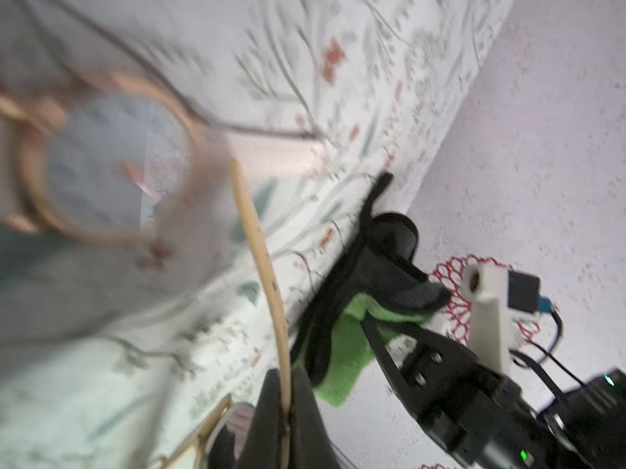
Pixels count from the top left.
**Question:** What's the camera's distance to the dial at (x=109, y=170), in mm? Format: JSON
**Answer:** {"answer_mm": 53}

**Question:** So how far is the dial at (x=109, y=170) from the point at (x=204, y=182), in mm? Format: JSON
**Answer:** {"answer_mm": 25}

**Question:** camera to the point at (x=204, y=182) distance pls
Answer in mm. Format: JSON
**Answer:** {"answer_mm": 76}

